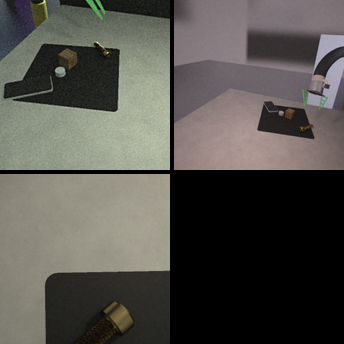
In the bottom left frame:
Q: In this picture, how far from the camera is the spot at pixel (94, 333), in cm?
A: 25.3
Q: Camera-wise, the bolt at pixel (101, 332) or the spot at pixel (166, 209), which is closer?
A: bolt at pixel (101, 332)
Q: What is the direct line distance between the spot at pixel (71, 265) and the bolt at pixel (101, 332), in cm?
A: 7.5
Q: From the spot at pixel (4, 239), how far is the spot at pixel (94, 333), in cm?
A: 13.0
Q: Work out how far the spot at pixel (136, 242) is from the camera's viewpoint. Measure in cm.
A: 30.6
